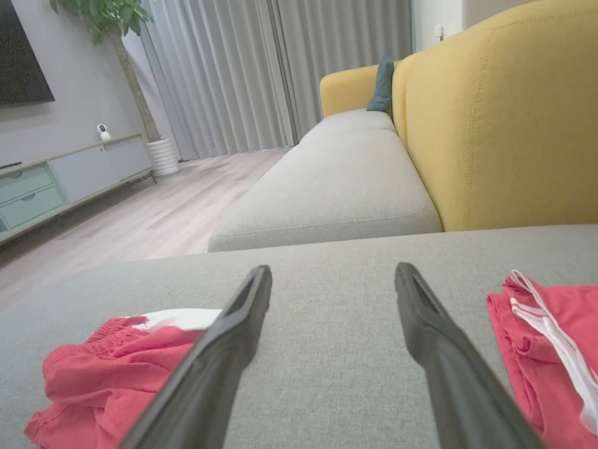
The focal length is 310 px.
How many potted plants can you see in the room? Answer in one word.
One
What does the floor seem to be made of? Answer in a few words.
Light wood or wood-look planks
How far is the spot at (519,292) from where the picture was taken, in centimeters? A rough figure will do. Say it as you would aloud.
twenty-eight centimetres
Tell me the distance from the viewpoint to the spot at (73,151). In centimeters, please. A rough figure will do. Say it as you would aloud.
two hundred forty-four centimetres
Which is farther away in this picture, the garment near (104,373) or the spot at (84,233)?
the spot at (84,233)
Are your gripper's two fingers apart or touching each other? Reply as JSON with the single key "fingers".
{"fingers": "apart"}
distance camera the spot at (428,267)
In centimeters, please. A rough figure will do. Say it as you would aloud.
thirty-seven centimetres
